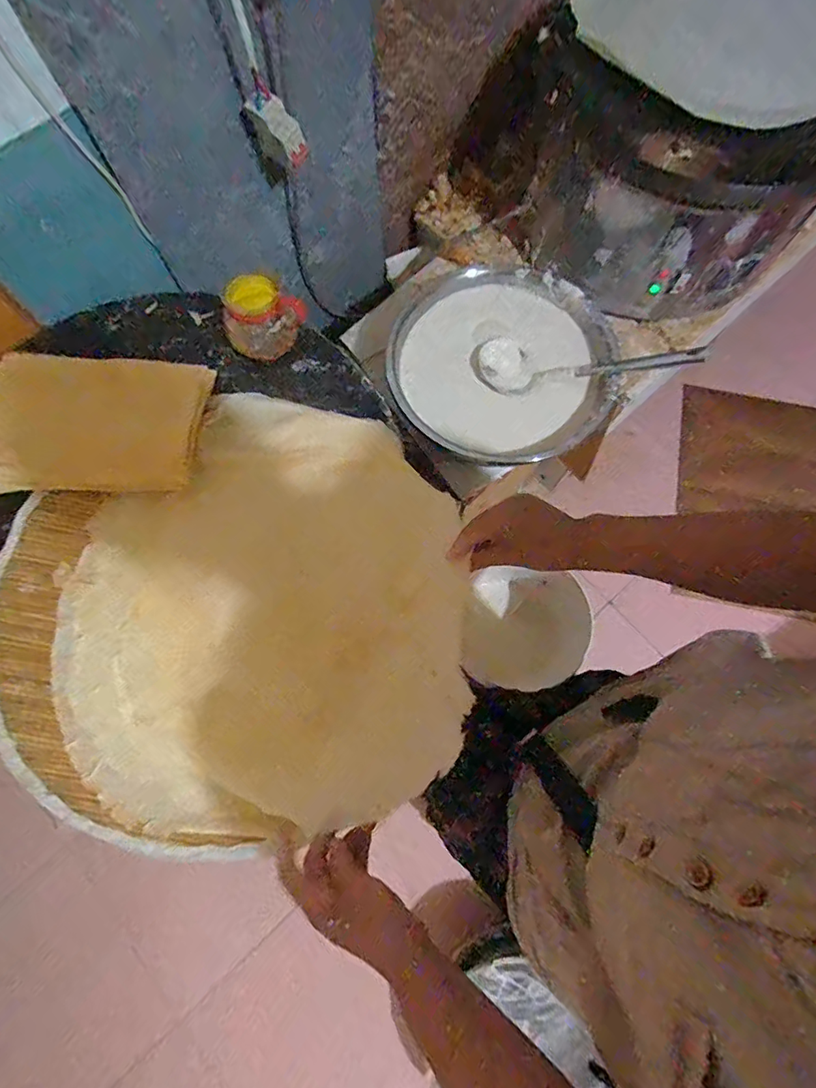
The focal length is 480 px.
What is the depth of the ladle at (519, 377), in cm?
80.6
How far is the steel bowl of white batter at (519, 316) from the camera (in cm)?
86.8
